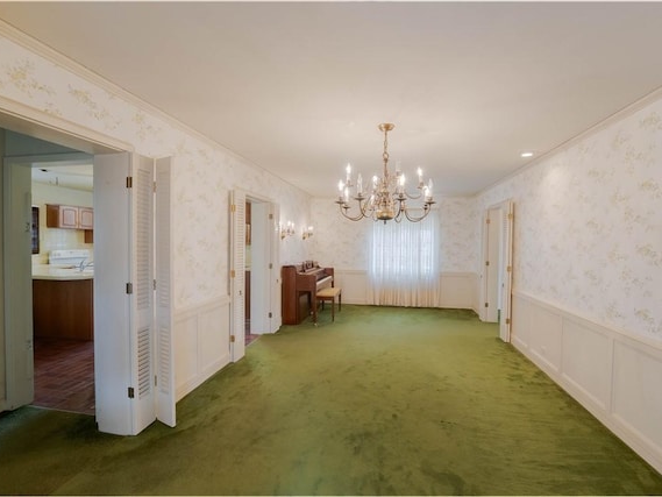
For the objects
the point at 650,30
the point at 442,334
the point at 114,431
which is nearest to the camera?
the point at 650,30

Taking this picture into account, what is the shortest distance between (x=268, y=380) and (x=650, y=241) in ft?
11.2

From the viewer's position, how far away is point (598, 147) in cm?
261

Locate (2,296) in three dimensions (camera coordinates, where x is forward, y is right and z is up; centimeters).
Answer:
(277, -274, -40)

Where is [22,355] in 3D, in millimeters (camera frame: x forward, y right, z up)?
(2847, -2645, -921)

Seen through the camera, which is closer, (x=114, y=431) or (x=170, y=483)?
(x=170, y=483)

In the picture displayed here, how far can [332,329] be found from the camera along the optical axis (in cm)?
513

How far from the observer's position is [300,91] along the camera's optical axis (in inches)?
85.5

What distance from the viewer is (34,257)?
5.84 meters

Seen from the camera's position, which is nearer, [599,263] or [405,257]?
[599,263]

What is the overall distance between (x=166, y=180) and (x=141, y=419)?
5.92ft

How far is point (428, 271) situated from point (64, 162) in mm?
6107

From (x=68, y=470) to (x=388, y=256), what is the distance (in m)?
5.89

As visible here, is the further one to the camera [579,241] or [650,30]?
[579,241]

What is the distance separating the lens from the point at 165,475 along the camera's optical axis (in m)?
1.97

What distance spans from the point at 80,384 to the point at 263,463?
91.6 inches

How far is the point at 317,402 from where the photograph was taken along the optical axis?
9.32ft

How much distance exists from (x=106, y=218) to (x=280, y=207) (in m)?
3.14

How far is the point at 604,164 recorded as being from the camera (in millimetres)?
2532

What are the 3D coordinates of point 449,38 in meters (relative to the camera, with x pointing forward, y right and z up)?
(1.56, 0.60, 1.05)

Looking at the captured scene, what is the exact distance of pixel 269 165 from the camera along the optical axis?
441cm

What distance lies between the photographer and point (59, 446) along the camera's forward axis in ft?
7.42

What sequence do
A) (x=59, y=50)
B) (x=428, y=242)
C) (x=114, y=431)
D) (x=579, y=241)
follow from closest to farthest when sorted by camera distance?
(x=59, y=50) < (x=114, y=431) < (x=579, y=241) < (x=428, y=242)
